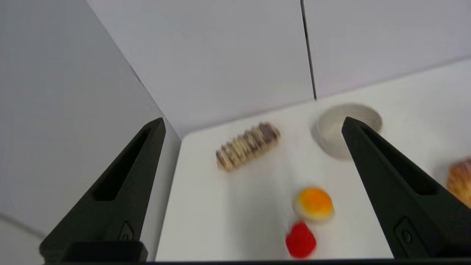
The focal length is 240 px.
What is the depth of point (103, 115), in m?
0.42
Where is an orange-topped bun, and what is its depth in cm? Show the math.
Pixel: (313, 203)
Edges: (294, 204), (332, 204)
Apparent span = 332 - 294 = 38 px
Real span ≈ 5.8 cm
Distance from the camera = focal length * real span / apparent span = 240 * 5.8 / 38 = 36.6 cm
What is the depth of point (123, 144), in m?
0.46
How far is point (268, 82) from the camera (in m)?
0.58
